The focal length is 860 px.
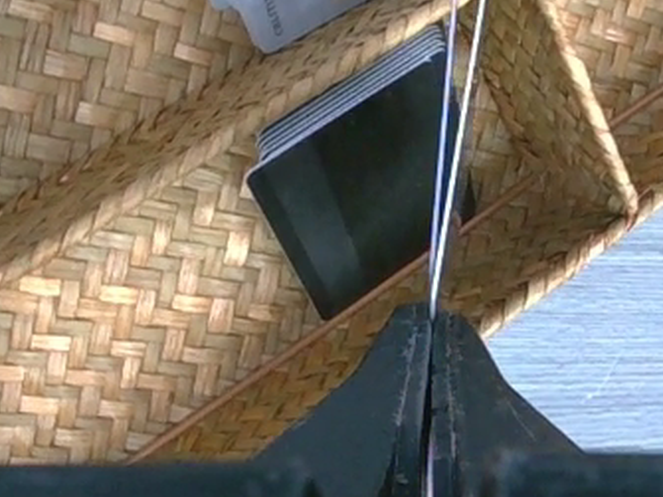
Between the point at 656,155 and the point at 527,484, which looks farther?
the point at 656,155

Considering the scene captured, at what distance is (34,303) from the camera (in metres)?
0.252

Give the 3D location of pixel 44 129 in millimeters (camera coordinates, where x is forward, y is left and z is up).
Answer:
(238, 75, 32)

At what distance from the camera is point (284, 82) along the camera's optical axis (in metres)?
0.211

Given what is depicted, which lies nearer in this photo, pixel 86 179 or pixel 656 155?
pixel 86 179

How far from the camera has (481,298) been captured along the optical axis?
242 mm

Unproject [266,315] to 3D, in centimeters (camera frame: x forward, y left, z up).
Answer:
(27.4, 1.9, -2.1)

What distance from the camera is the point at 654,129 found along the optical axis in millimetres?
274

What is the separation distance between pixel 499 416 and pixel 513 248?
17.7 centimetres

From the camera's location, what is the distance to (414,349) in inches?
4.66

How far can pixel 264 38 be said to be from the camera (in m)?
0.232

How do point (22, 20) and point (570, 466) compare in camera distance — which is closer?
point (570, 466)

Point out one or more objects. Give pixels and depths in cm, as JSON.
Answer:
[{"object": "credit card", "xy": [359, 187], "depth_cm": 24.0}]

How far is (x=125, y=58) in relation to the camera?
0.238 m

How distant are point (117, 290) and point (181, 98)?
5.9 cm

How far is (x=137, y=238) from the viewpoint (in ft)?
0.835

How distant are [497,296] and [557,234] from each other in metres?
0.031
